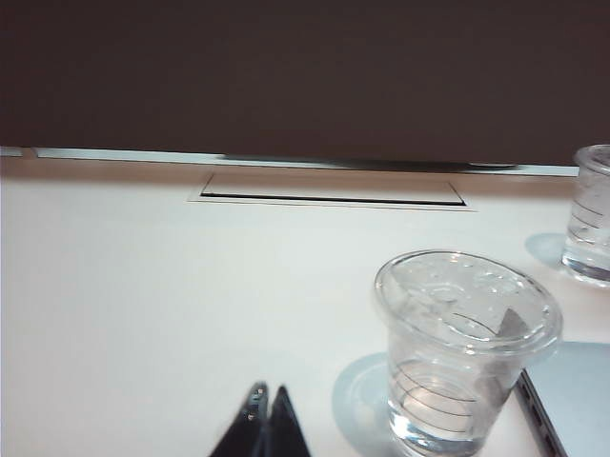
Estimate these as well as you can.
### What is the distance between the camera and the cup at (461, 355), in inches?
I'd estimate 8.3 in.

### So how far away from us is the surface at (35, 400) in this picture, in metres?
I'd estimate 0.307 m.

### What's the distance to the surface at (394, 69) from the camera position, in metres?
Its depth is about 0.679 m.

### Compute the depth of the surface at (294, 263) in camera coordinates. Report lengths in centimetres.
The camera is 48.2 cm from the surface at (294, 263).

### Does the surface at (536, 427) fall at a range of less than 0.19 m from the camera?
No.

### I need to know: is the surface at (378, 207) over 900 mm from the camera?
No.

